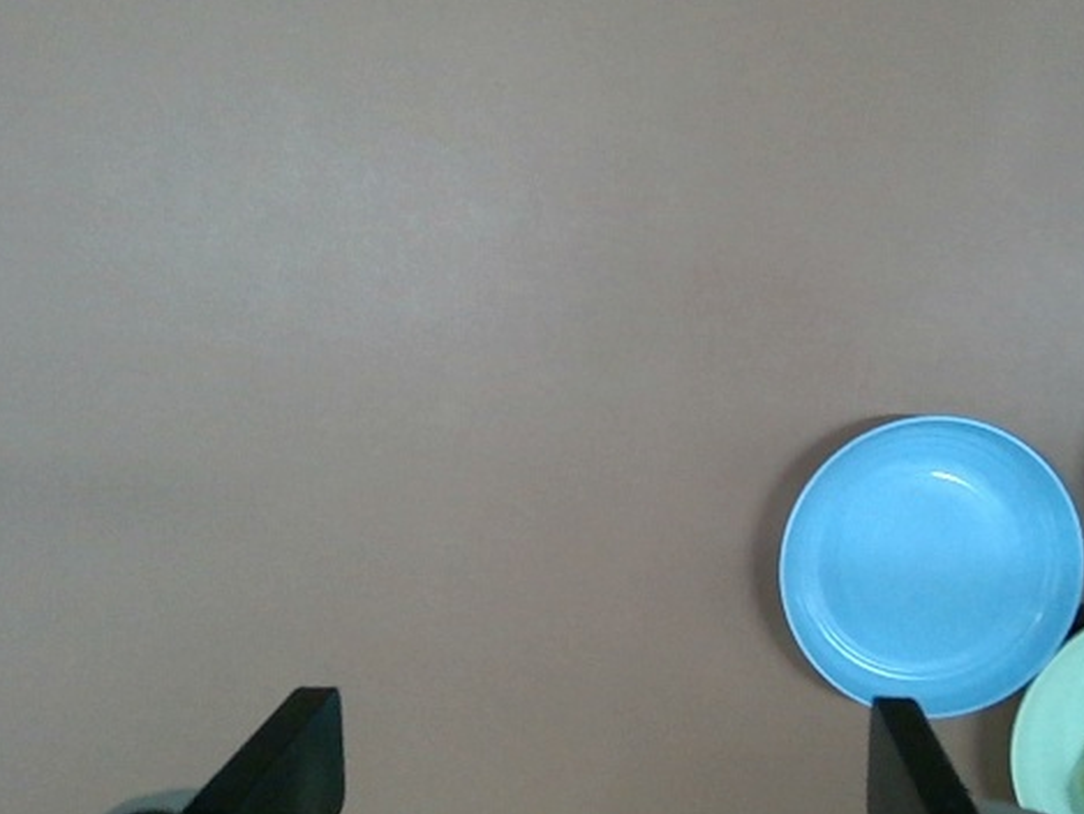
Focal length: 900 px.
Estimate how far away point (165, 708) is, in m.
0.60
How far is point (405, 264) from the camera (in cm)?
57.7
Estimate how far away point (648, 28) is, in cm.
56.8
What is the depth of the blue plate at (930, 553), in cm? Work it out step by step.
True size ≈ 19.4 cm
Opposite edges: (786, 535), (1079, 592)
Apparent size = √((1079 - 786)² + (592 - 535)²) = 298 px
Depth = focal length · true size / apparent size = 900 · 19.4 / 298 = 58.6 cm
